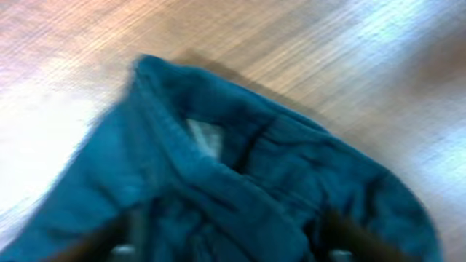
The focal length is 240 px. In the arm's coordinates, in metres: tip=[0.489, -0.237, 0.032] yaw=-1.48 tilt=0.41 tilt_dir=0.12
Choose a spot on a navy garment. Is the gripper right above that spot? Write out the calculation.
Navy garment: pixel (235, 201)
Spot straight below the gripper: (232, 194)
Offset right in the image ~ 0.002 m
Offset up in the image ~ -0.004 m
Image right, in the arm's axes = (cos(yaw), sin(yaw)) = (cos(-1.48), sin(-1.48)) = (0.091, -0.996)
Image up, in the arm's axes = (-sin(yaw), cos(yaw)) = (0.996, 0.091)
Move = offset right * image right + offset up * image up = 0.002 * (0.091, -0.996) + (-0.004) * (0.996, 0.091) = (-0.004, -0.002) m
New position = tip + move = (0.489, -0.237) + (-0.004, -0.002) = (0.485, -0.239) m
Length of the move = sqrt((-0.004)**2 + (-0.002)**2) = 0.004 m
Lined up (within 0.02 m)? 0.004 < 0.02, so yes
